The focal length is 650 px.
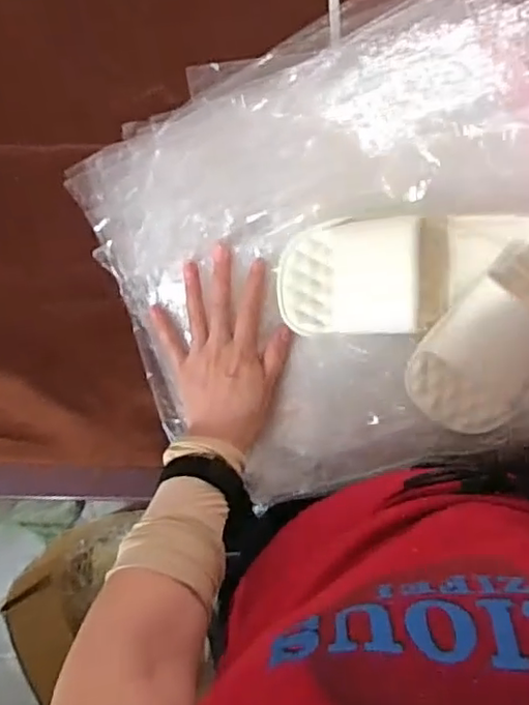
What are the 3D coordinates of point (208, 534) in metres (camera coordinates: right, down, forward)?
(-0.042, 0.137, 0.481)

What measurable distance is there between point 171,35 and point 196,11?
1.19 inches

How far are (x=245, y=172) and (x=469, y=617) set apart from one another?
1.385ft

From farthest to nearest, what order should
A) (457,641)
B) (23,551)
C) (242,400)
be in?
(23,551)
(242,400)
(457,641)

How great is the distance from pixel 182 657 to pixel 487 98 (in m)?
0.479

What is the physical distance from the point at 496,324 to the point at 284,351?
182mm

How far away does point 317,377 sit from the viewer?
1.878ft

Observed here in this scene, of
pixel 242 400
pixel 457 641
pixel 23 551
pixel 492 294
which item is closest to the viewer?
pixel 457 641

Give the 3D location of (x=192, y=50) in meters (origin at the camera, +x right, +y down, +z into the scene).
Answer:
(-0.066, -0.276, 0.624)

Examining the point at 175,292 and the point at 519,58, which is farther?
the point at 175,292

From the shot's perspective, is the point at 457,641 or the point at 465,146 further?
the point at 465,146

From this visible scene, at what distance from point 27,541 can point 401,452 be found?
112.0cm

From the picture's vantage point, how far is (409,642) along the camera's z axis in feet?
0.837

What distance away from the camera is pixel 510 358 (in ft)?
1.719

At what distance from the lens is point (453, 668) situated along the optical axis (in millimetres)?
247

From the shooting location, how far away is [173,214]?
57.7 cm

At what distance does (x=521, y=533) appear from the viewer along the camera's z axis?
0.367 meters

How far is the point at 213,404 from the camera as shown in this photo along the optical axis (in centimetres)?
56.9

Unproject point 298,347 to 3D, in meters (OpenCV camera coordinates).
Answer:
(0.031, -0.004, 0.581)

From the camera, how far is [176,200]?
1.887 ft

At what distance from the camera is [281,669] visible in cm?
25.7

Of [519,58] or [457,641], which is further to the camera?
[519,58]

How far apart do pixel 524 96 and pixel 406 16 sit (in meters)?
0.114
